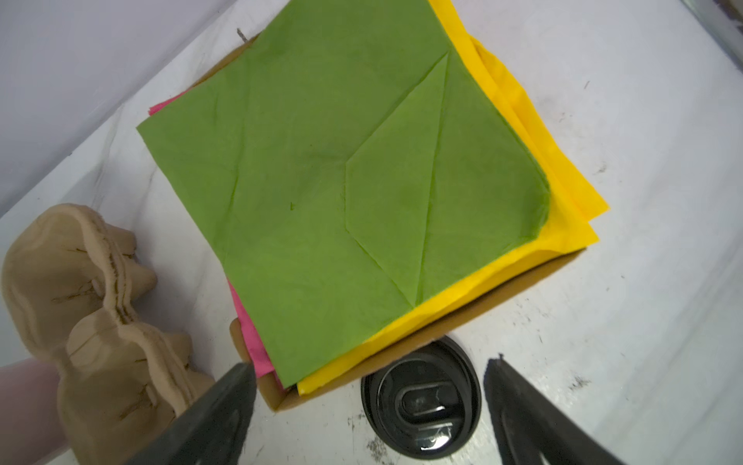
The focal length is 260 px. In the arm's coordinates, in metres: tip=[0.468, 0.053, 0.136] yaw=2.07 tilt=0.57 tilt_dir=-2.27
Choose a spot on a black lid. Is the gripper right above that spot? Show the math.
Black lid: at (422, 396)
Going straight down, the gripper lands at: (389, 318)
Error right in the picture ≈ 0.018 m
Error up in the picture ≈ -0.060 m
Picture right, in the arm's axes = (cos(yaw), sin(yaw)) = (cos(2.07), sin(2.07)) = (-0.479, 0.878)
Picture up, in the arm's axes = (-sin(yaw), cos(yaw)) = (-0.878, -0.479)
Move = error right × picture right + error up × picture up = 0.018 × (-0.479, 0.878) + (-0.060) × (-0.878, -0.479) = (0.044, 0.045) m
New position = tip + move = (0.468, 0.053) + (0.044, 0.045) = (0.512, 0.098) m
Distance to move = √(0.044² + 0.045²) = 0.063 m
Lined up (within 0.02 m)? 0.063 ≥ 0.02, so no
